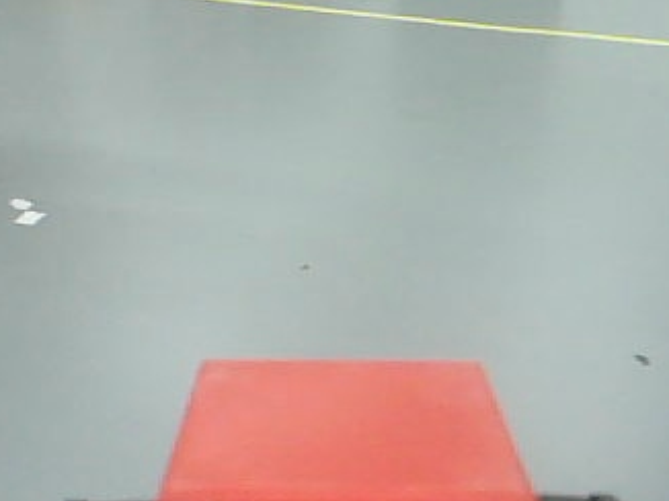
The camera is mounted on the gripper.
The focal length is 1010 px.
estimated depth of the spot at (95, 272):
7.0 ft
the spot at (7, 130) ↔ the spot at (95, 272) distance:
2.8 ft
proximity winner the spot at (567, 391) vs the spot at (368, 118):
the spot at (567, 391)
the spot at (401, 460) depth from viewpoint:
0.3 ft
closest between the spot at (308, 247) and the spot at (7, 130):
the spot at (308, 247)
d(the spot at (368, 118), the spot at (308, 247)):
2.7 ft
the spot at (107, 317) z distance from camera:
6.5 ft
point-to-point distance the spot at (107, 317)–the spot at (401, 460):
6.4 ft
